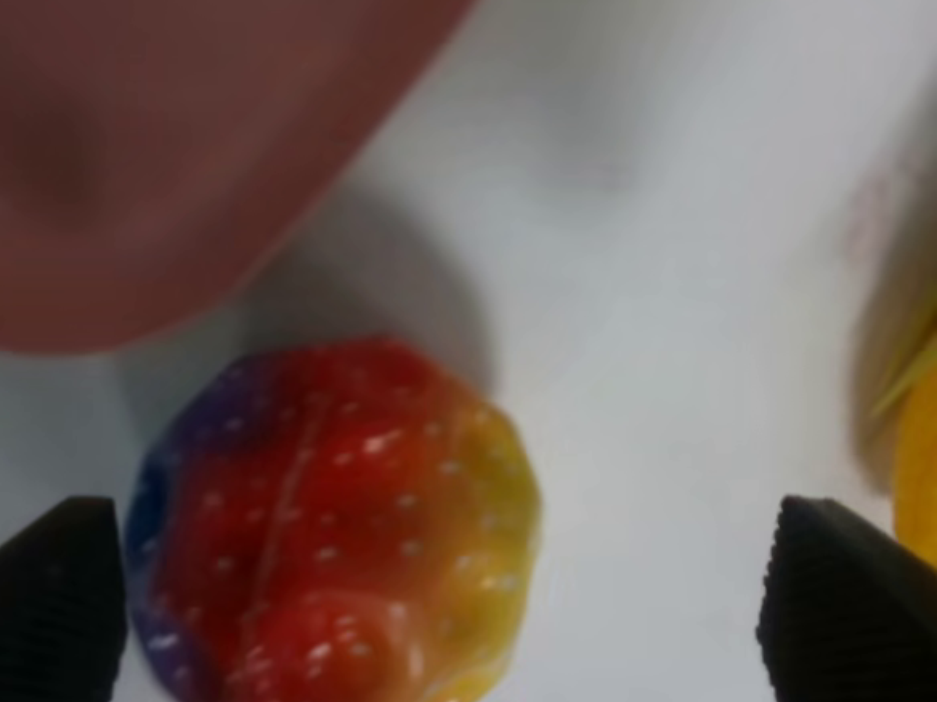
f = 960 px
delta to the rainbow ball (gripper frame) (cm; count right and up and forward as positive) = (-1.6, 0.1, 0.9)
